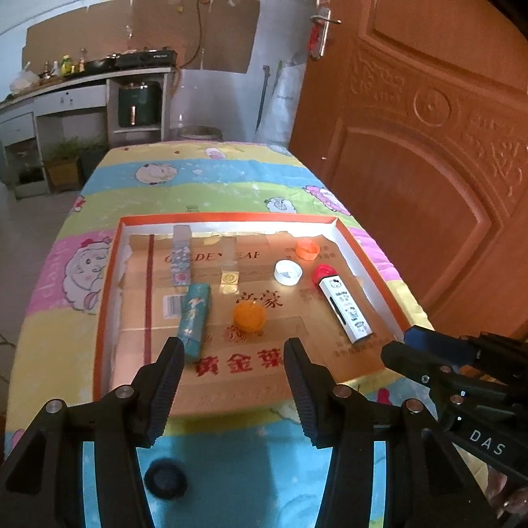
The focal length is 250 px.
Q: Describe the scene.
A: A shallow tray lined with cardboard sits on a table with a colourful striped cartoon tablecloth, holding several small items. Black gripper jaws reach in from the bottom, and another black device is at the right. Behind are a large wooden door and a kitchen counter with a stove.
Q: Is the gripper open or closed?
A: The gripper is open.
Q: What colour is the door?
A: The door is reddish brown.
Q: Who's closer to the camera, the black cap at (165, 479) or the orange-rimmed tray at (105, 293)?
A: Pretty sure it's the black cap.
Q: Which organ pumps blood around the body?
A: The heart
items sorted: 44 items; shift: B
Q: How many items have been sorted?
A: 44 items
